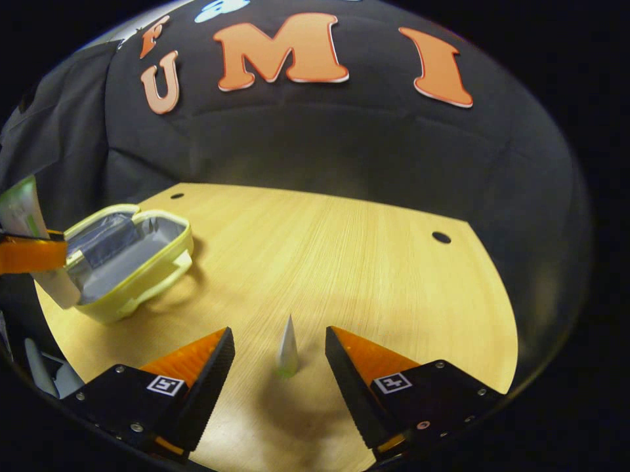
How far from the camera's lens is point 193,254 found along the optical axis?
1.220 ft

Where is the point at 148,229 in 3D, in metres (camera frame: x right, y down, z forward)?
(-0.407, -0.024, 0.405)

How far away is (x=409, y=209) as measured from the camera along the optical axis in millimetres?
605

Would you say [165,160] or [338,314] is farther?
[165,160]

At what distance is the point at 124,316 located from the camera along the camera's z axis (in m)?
0.203

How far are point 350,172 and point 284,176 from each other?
20.7cm

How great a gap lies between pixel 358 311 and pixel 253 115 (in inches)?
23.77

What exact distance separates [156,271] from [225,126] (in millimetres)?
537

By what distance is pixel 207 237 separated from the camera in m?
0.426

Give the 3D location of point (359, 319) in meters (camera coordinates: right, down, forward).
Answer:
(0.067, 0.129, 0.269)

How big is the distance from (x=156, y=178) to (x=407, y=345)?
1074 mm

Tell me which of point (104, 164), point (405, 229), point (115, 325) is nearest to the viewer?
point (115, 325)

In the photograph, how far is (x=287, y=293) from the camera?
0.305 meters

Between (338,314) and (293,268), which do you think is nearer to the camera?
(338,314)

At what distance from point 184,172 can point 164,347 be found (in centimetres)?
78.4

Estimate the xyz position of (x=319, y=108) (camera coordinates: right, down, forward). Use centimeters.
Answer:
(3.0, -37.1, 45.3)

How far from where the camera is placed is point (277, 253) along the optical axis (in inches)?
15.35

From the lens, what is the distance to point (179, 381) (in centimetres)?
5.6

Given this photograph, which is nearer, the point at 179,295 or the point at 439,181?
the point at 179,295

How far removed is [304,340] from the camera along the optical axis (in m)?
0.236

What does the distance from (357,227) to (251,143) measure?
1.392 feet

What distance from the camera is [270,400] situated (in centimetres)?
15.8

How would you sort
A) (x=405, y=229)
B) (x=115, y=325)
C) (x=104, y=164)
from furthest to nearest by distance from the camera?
(x=104, y=164) → (x=405, y=229) → (x=115, y=325)
